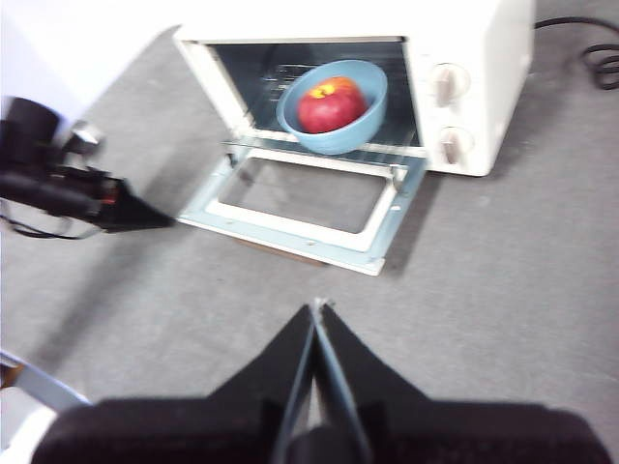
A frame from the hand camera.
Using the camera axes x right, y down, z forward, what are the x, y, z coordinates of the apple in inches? (0.6, -5.1, 17.6)
